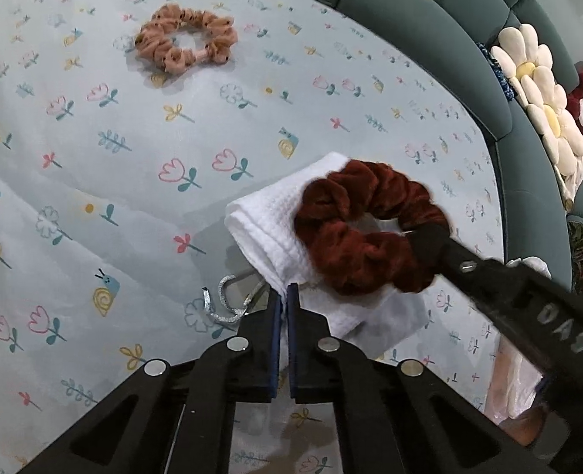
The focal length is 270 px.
**Question:** Which is the far one, the surface at (391, 144) or the surface at (448, 106)?
**Answer:** the surface at (448, 106)

**Question:** The surface at (430, 29) vs the surface at (356, 42), which is nearer the lens?
**Answer:** the surface at (356, 42)

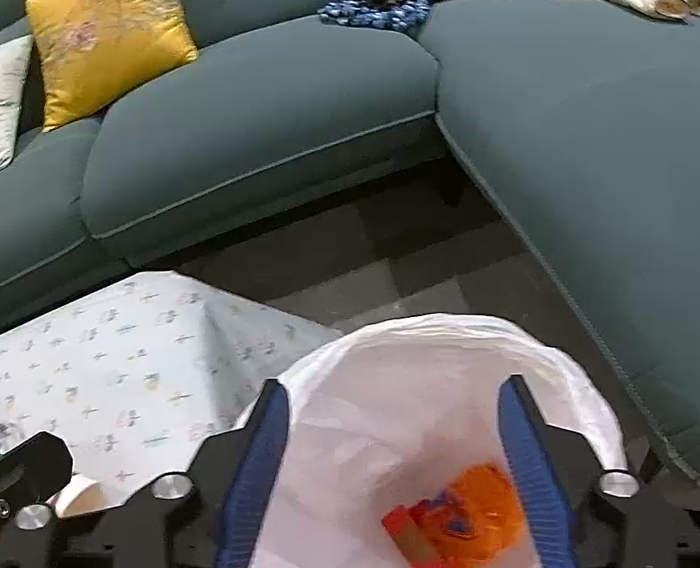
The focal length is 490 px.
**Question:** Which is the far one, the surface at (507, 327) or the surface at (266, 222)?
**Answer:** the surface at (266, 222)

**Question:** The surface at (216, 424) vs the surface at (255, 92), which is nearer the lens?
**Answer:** the surface at (216, 424)

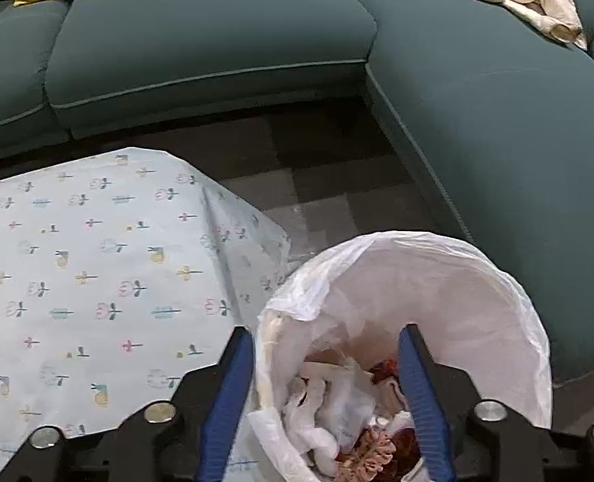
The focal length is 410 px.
**Question:** Which is the far one, the surface at (190, 156) or the surface at (520, 292)?
**Answer:** the surface at (190, 156)

**Question:** The surface at (90, 109) vs the surface at (221, 180), which is nearer the lens?
**Answer:** the surface at (90, 109)

